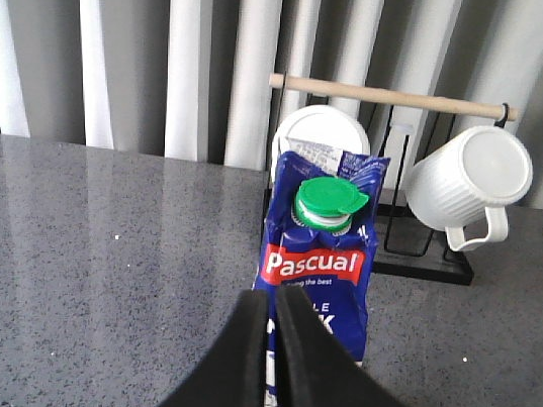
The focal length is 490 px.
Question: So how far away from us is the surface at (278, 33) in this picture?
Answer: Around 0.596 m.

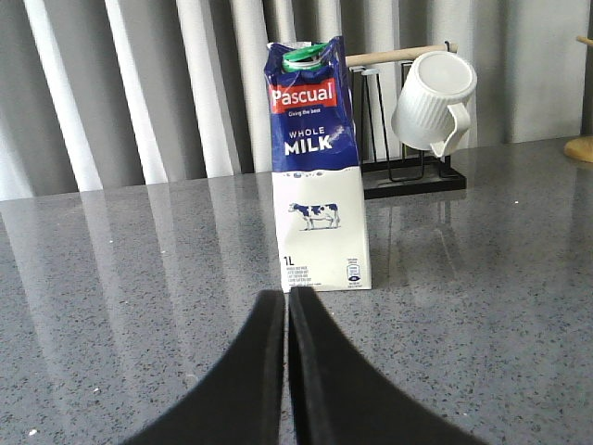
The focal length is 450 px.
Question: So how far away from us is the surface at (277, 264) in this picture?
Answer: Around 0.437 m.

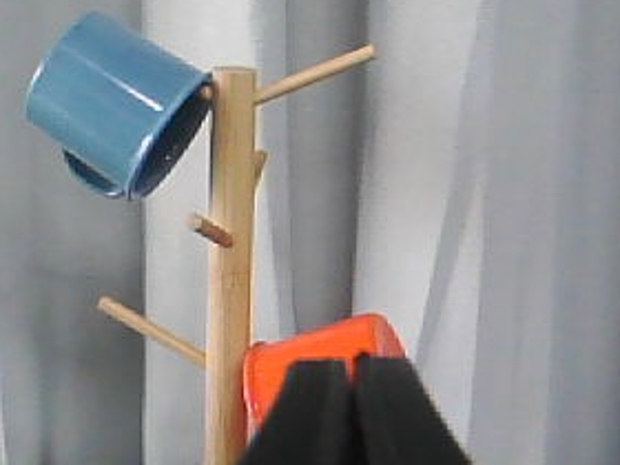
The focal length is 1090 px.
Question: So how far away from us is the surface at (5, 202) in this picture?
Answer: Around 0.692 m.

